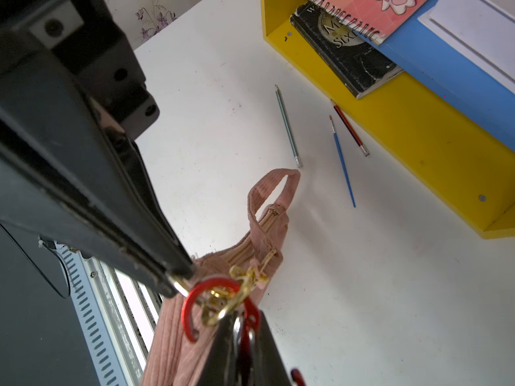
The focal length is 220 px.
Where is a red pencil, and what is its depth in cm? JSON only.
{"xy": [350, 128], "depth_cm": 38.7}
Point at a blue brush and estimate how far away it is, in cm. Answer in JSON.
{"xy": [343, 163], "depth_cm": 37.8}
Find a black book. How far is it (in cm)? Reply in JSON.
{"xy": [344, 51], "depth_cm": 40.1}
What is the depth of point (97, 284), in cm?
39.7
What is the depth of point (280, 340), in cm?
33.0
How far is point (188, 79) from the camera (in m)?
0.483
